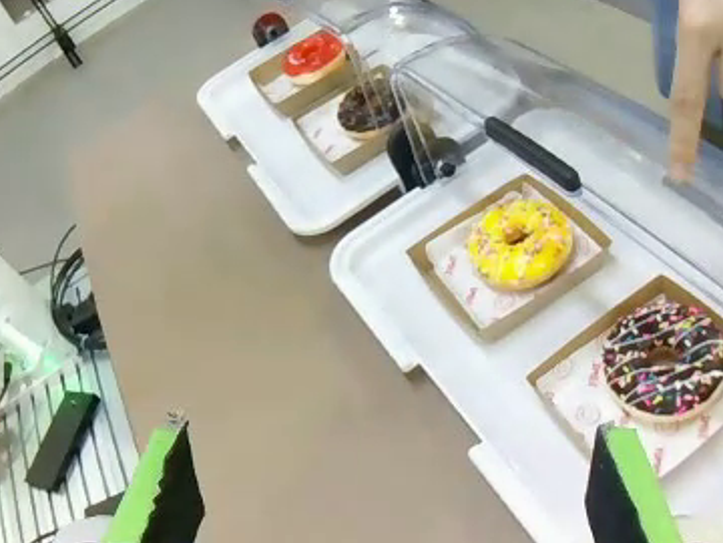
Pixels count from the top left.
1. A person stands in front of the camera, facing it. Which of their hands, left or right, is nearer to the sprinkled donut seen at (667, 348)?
Left
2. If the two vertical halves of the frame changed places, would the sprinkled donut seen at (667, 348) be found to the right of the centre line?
No
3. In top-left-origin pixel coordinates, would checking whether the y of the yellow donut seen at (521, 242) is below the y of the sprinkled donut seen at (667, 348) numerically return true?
Yes
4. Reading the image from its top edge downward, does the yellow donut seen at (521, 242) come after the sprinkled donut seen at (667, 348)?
No
